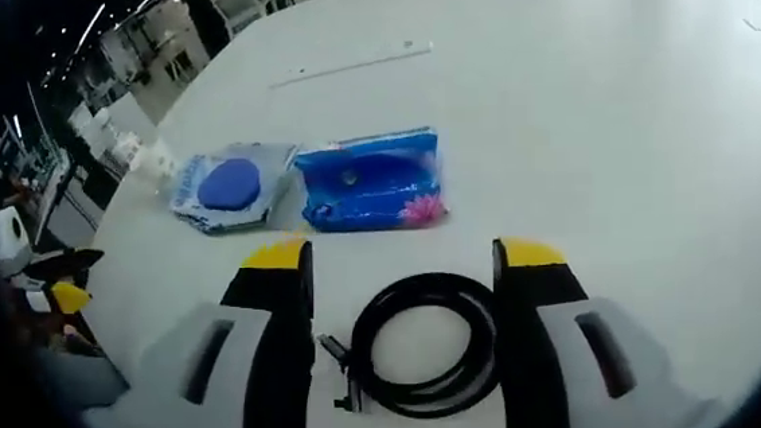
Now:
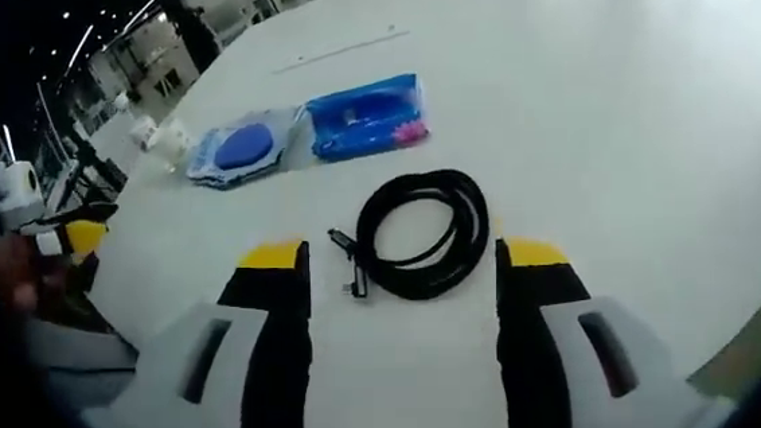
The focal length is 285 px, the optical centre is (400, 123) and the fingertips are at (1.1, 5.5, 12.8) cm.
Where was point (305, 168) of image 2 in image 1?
[296, 232]
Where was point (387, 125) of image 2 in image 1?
[396, 198]
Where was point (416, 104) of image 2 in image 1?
[434, 174]
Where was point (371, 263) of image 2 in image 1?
[367, 379]
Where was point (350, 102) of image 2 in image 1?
[350, 163]
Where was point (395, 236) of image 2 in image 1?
[398, 348]
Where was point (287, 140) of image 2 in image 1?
[275, 191]
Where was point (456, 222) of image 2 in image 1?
[471, 350]
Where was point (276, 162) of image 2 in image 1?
[261, 219]
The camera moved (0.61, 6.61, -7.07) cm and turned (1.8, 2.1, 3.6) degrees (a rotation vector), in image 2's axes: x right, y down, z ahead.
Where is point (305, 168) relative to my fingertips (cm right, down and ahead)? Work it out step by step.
Same point in image 1: (296, 232)
Lens distortion: too large to triangulate
Estimated depth ≈ 30.3 cm
Right of the camera ≈ -10.6 cm
Down from the camera ≈ 5.0 cm
From the fingertips = (right, down, depth) - fingertips = (-10.6, 5.0, 30.3) - (1.1, 5.5, 12.8) = (-11.7, -0.5, 17.5) cm
Would closing now pinch that exact spot? no
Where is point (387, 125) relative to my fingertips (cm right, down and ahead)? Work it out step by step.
Same point in image 1: (396, 198)
Lens distortion: small
Without the rotation = (396, 198) rotated by (-1.8, -2.1, -3.6) degrees = (391, 208)
Disparity in y = 208 - 125 = 83 px
Pixels from centre = 208 - 123 = 85 px
Depth = (focal length · move down - pixels from centre · move ahead) / disparity = (285 · 6.61 - 85 · (-7.07)) / 83 = (1883.85 - (-600.95)) / 83 = 2484.8 / 83 = 29.9 cm
Right of the camera = (x - centre x) · depth / focal length = (387 - 400) · 29.9 / 285 = -1.4 cm
Down from the camera = (y - centre y) · depth / focal length = (125 - 123) · 29.9 / 285 = 0.2 cm
From the fingertips = (right, down, depth) - fingertips = (-1.4, 0.2, 29.9) - (1.1, 5.5, 12.8) = (-2.5, -5.3, 17.1) cm
Would closing now pinch that exact spot? no
